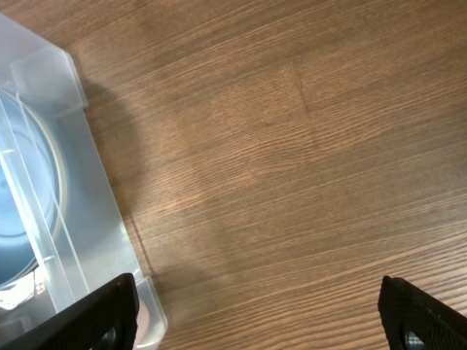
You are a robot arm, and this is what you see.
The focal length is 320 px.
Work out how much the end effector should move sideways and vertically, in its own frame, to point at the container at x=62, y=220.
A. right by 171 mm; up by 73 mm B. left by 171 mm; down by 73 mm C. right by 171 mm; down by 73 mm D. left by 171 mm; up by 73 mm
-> B. left by 171 mm; down by 73 mm
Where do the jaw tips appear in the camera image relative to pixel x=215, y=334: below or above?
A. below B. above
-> B. above
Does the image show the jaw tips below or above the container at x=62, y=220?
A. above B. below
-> B. below
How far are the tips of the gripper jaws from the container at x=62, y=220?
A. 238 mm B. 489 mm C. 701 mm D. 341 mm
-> A. 238 mm
